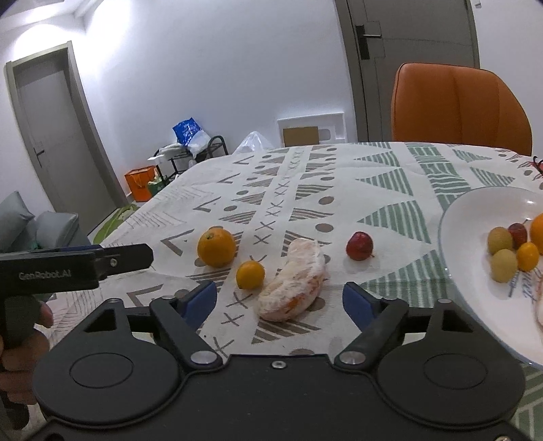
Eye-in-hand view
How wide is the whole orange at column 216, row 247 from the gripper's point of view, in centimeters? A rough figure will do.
4 centimeters
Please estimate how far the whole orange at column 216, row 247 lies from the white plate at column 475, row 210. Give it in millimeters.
253 millimeters
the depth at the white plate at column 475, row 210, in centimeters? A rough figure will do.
19 centimeters
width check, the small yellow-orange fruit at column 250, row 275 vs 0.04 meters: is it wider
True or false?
false
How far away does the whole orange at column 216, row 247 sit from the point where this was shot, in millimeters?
235 millimeters
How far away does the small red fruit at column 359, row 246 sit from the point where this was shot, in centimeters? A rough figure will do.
21 centimeters
